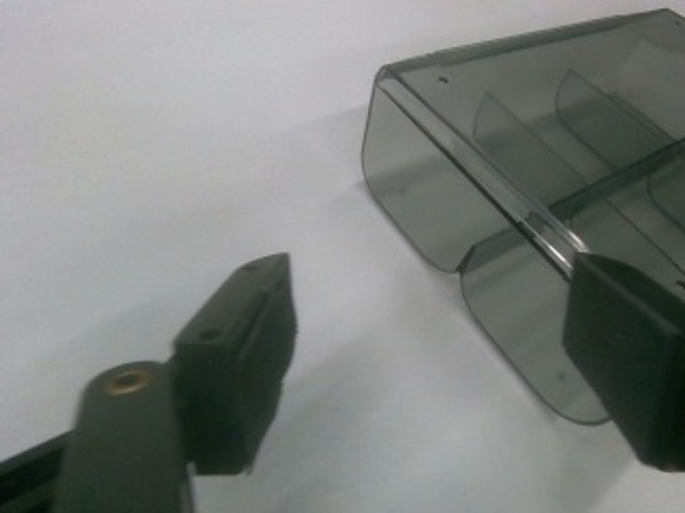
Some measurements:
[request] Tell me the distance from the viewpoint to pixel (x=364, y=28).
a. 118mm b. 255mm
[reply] b. 255mm
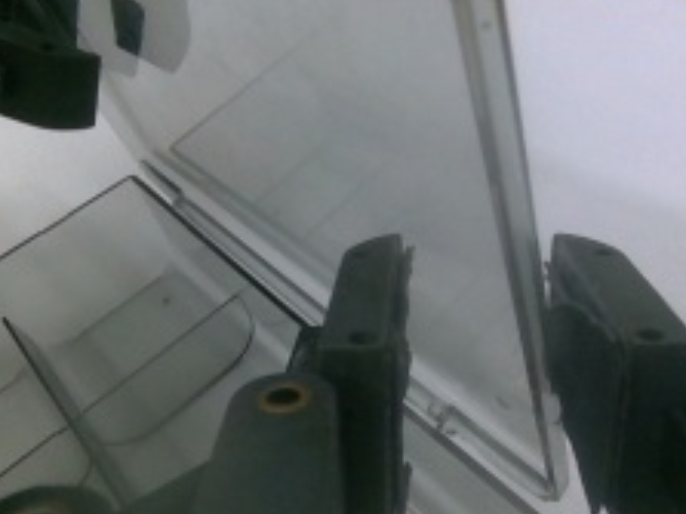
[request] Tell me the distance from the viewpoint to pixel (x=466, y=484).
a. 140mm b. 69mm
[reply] a. 140mm
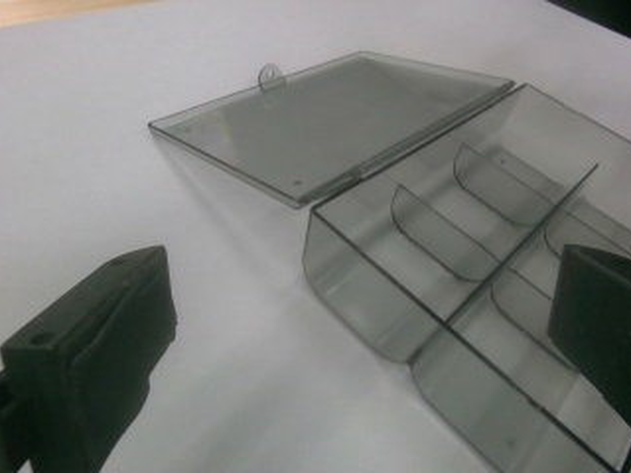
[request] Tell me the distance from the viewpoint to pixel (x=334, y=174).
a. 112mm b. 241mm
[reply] b. 241mm
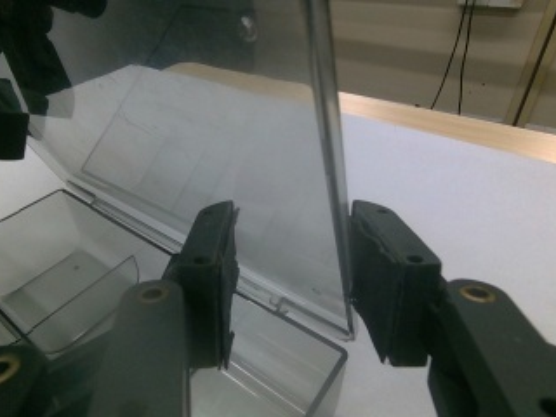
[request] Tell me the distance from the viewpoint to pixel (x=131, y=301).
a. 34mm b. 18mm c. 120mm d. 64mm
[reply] d. 64mm
